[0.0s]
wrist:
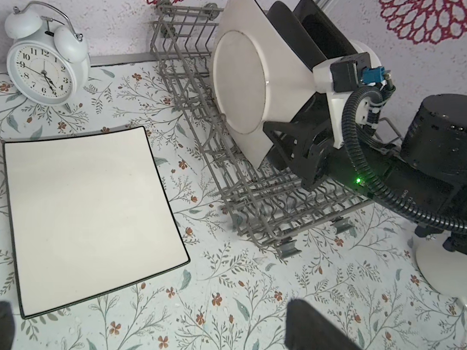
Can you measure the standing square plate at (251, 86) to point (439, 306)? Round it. about 52 centimeters
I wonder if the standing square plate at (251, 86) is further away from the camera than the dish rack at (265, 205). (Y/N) N
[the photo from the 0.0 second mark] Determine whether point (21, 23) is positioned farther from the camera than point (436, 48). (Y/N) N
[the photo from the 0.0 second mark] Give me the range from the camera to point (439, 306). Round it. about 66 centimeters
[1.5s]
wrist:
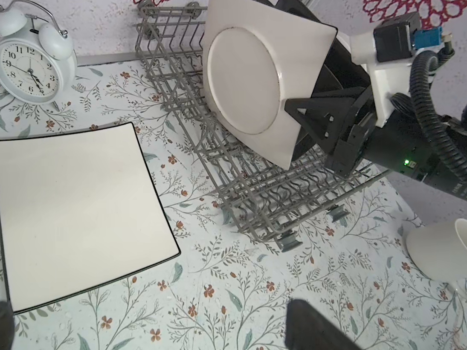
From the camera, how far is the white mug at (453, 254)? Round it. about 63 centimeters
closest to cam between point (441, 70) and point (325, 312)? point (325, 312)
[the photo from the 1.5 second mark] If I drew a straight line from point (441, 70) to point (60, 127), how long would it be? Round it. about 77 centimeters
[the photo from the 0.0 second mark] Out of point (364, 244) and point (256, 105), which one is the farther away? point (364, 244)
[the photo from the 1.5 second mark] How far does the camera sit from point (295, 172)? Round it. about 62 centimeters
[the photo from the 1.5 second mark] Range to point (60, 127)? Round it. about 41 centimeters
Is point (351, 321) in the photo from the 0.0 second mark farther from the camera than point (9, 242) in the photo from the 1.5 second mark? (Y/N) Y
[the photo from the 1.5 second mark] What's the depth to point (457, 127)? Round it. about 32 centimeters
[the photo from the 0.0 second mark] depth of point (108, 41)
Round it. about 52 centimeters
